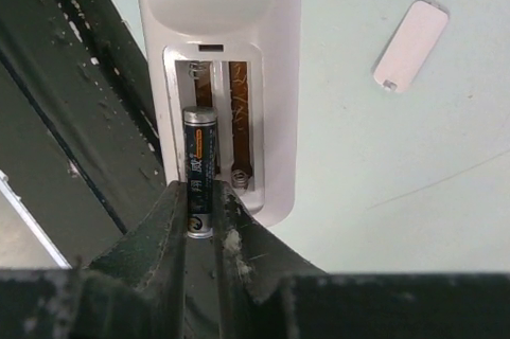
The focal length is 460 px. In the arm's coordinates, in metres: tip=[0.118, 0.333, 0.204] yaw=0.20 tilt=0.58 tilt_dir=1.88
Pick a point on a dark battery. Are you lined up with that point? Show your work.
Dark battery: at (199, 116)
Spot straight below the gripper: (219, 80)
Error right in the image ≈ 0.000 m
Error up in the image ≈ 0.027 m (as if seen from straight overhead; perspective puts the point's pixel below the landing spot)
Image right, in the arm's axes = (cos(yaw), sin(yaw)) = (cos(0.20), sin(0.20)) = (0.980, 0.199)
Image up, in the arm's axes = (-sin(yaw), cos(yaw)) = (-0.199, 0.980)
Move = error right × image right + error up × image up = 0.000 × (0.980, 0.199) + 0.027 × (-0.199, 0.980) = (-0.005, 0.026) m
Target = tip + move = (0.118, 0.333) + (-0.005, 0.026) = (0.113, 0.359) m
Distance to move = √((-0.005)² + 0.026²) = 0.026 m
Lined up (within 0.02 m)? 0.026 ≥ 0.02, so no
